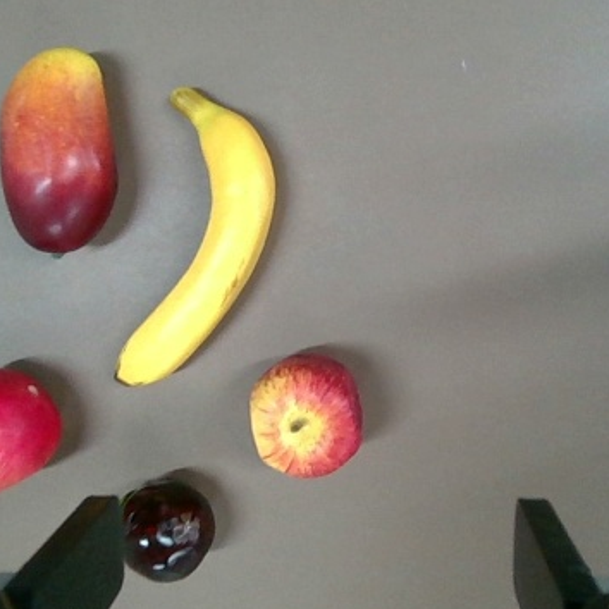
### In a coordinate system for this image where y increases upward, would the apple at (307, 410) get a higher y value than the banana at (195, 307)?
no

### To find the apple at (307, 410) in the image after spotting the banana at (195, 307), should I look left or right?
right

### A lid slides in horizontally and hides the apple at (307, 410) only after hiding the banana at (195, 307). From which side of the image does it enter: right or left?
left

